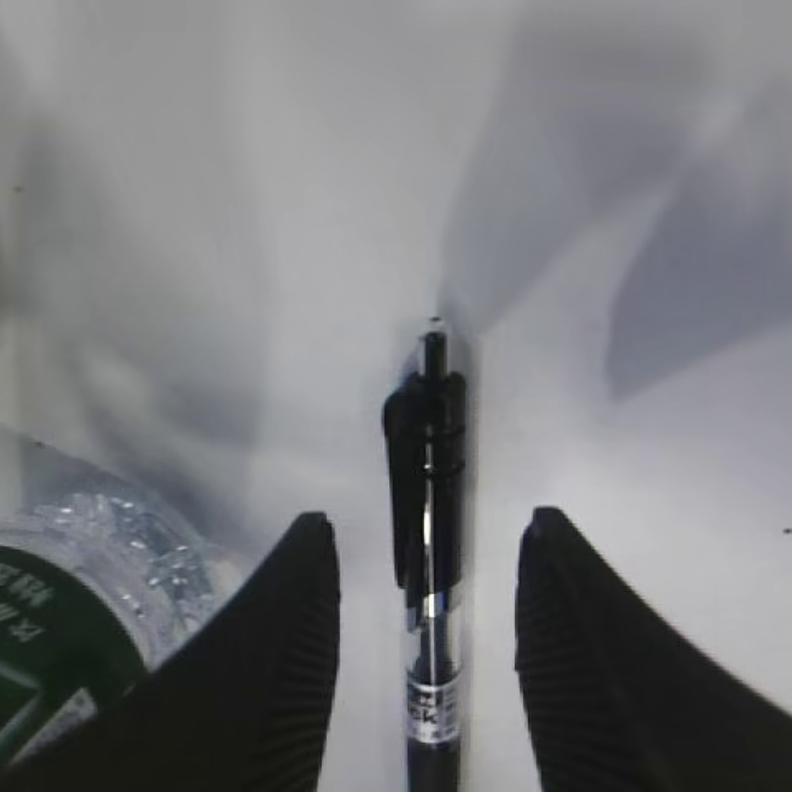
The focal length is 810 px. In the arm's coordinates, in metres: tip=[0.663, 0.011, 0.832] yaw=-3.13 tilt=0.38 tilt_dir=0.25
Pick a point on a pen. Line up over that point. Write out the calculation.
Pen: at (428, 438)
Where the gripper would land: (487, 412)
Gap right in the picture ~ -0.009 m
Gap up in the picture ~ -0.003 m
Picture right, in the arm's axes = (cos(yaw), sin(yaw)) = (cos(-3.13), sin(-3.13)) = (-1.000, -0.012)
Picture up, in the arm's axes = (-sin(yaw), cos(yaw)) = (0.012, -1.000)
Move = gap right * picture right + gap up * picture up = -0.009 * (-1.000, -0.012) + (-0.003) * (0.012, -1.000) = (0.009, 0.003) m
Goal = tip + move = (0.663, 0.011) + (0.009, 0.003) = (0.672, 0.014) m
Length of the move = sqrt(0.009**2 + 0.003**2) = 0.009 m
Lined up before moving (within 0.02 m)? 0.009 < 0.02, so yes
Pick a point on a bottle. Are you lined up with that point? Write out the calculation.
Bottle: at (14, 644)
Where the gripper would land: (487, 412)
Gap right in the picture ~ -0.073 m
Gap up in the picture ~ -0.036 m
Picture right, in the arm's axes = (cos(yaw), sin(yaw)) = (cos(-3.13), sin(-3.13)) = (-1.000, -0.012)
Picture up, in the arm's axes = (-sin(yaw), cos(yaw)) = (0.012, -1.000)
Move = gap right * picture right + gap up * picture up = -0.073 * (-1.000, -0.012) + (-0.036) * (0.012, -1.000) = (0.073, 0.037) m
Goal = tip + move = (0.663, 0.011) + (0.073, 0.037) = (0.736, 0.048) m
Length of the move = sqrt(0.073**2 + 0.037**2) = 0.082 m
Lined up (within 0.02 m)? 0.082 >= 0.02, so no
